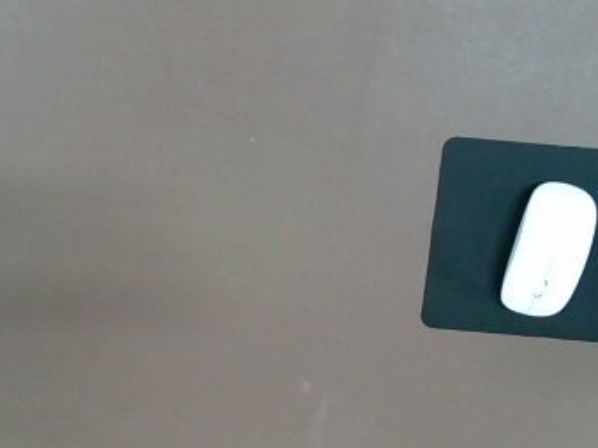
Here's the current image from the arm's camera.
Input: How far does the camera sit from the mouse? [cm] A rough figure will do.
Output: 54 cm
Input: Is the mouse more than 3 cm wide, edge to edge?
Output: yes
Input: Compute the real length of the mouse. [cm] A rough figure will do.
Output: 11 cm
